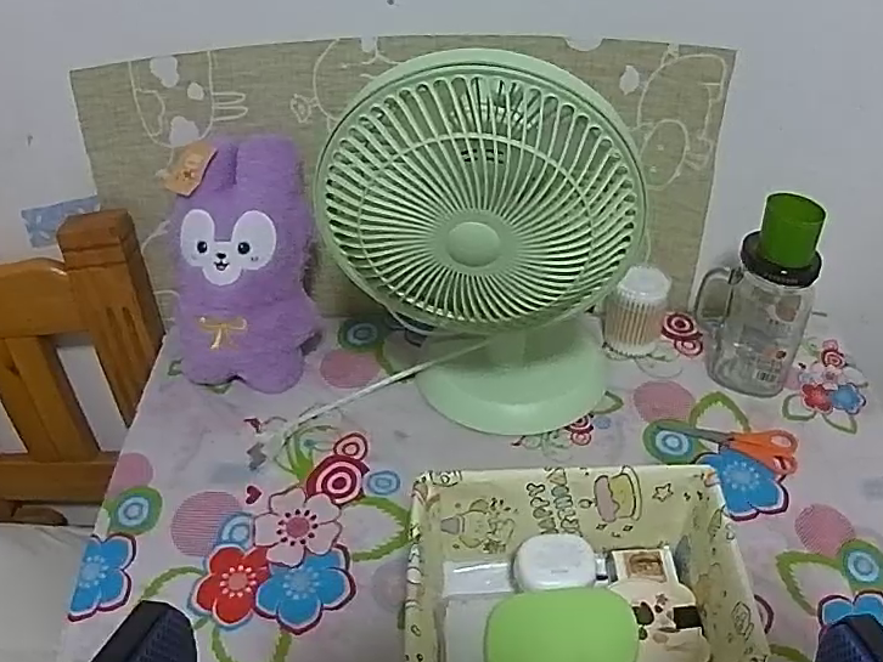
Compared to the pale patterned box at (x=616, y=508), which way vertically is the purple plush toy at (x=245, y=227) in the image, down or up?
up
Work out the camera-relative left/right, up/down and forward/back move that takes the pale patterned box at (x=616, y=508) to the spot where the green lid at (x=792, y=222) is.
right 16.0 cm / up 21.7 cm / forward 7.1 cm
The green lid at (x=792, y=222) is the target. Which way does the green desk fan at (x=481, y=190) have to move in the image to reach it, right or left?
right
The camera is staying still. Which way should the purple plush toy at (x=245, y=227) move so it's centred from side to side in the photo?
right
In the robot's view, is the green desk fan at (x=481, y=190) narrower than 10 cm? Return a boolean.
false
